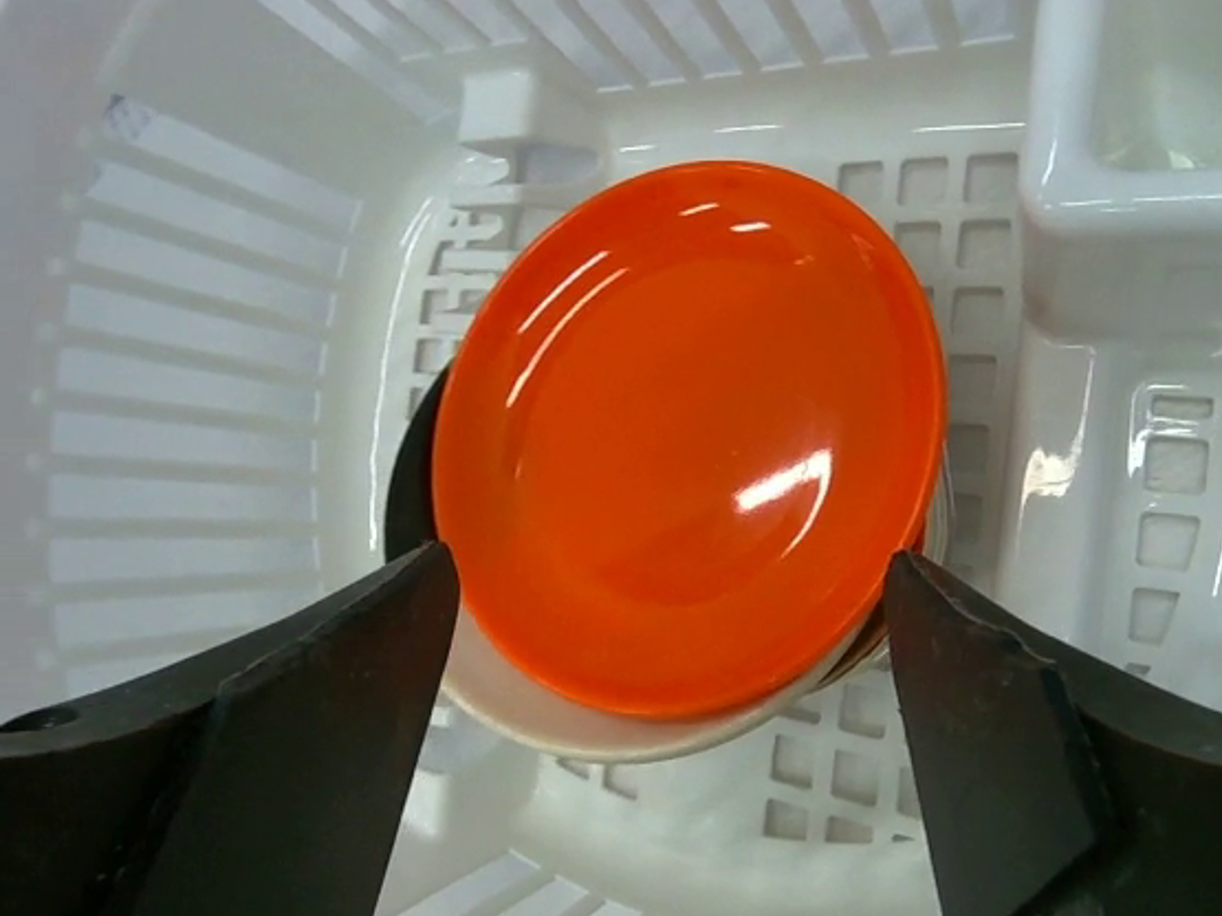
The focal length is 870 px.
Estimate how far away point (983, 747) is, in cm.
9.9
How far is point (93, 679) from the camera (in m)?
0.280
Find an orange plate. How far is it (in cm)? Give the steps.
Position in the image: (688, 454)
Opposite edges: (540, 682), (836, 194)
Apparent size = sqrt((836 - 540)**2 + (682 - 194)**2) = 571 px
True size ~ 14.6 cm
Distance from the camera = focal length * true size / apparent size = 870 * 14.6 / 571 = 22.2 cm
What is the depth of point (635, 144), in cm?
33.4
